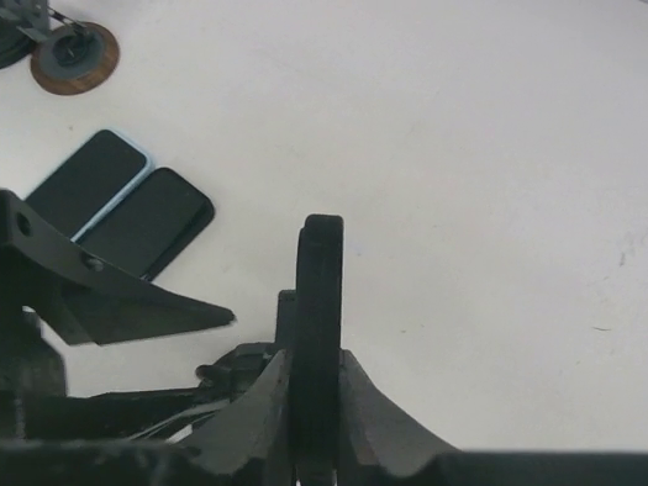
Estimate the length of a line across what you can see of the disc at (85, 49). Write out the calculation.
Physical size: about 9.1 cm
Edge pixels: (43, 87), (108, 30)
Size in pixels = sqrt((108 - 43)^2 + (87 - 30)^2) = 86 px
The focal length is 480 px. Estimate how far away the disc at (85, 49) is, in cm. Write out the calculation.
Distance = focal length * physical size / size in pixels = 480 * 9.1 / 86 = 50.8 cm
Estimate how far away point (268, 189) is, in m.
0.444
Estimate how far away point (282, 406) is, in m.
0.098
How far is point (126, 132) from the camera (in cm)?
47.2
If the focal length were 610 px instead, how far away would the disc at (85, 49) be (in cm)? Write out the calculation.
Distance = focal length * physical size / size in pixels = 610 * 9.1 / 86 = 64.5 cm
